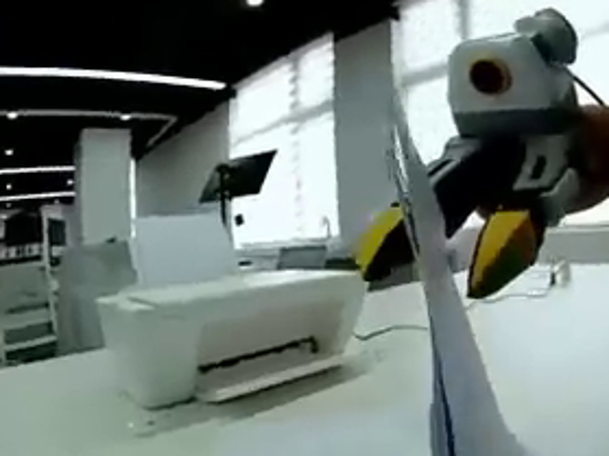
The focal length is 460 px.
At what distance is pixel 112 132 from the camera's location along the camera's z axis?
18.180 feet

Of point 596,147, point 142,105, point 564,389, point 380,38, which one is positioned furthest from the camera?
point 142,105

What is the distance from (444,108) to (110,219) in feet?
14.172

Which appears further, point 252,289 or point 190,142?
point 190,142

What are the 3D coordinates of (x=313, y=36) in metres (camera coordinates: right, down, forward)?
(-0.016, -1.700, 3.887)

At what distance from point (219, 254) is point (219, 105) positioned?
4.640m

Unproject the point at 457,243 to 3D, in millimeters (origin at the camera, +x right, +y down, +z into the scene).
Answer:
(961, 93, 2783)

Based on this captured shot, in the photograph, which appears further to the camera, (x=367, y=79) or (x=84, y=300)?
(x=367, y=79)

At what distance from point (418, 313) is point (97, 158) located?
537.3 cm

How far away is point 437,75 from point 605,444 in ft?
9.807

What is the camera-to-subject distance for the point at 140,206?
7.104 m

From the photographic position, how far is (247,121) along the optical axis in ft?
15.694

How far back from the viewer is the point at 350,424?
0.484 metres

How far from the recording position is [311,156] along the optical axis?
397.9cm

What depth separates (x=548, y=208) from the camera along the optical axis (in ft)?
0.729

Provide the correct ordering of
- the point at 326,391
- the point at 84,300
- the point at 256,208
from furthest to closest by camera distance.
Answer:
1. the point at 256,208
2. the point at 84,300
3. the point at 326,391

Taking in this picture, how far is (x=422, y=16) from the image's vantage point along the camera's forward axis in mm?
3062

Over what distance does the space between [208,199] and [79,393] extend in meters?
2.623

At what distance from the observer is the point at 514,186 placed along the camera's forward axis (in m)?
0.230

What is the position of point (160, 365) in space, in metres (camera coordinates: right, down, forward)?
(-0.202, 0.172, 0.576)

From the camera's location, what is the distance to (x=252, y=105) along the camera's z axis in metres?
4.730

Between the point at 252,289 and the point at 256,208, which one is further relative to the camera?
the point at 256,208

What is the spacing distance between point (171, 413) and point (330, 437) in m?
0.247
